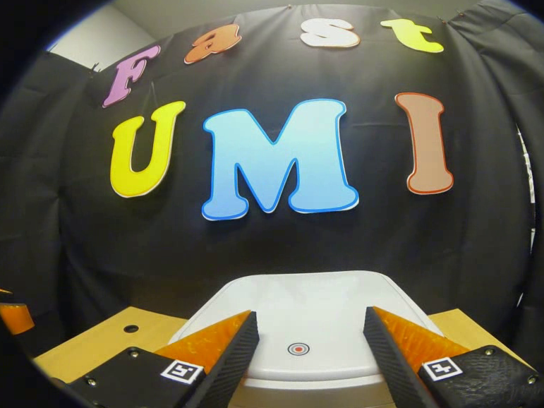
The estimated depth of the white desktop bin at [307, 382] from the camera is 8.8 centimetres.
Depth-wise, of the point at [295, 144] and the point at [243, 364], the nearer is the point at [243, 364].
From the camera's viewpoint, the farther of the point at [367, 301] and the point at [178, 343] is the point at [367, 301].
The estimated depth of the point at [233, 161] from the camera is 49.3 centimetres.
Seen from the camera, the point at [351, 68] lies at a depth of 46.7 centimetres.
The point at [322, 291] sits 22.0 centimetres from the camera.
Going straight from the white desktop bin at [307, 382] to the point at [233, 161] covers 47.3 centimetres.
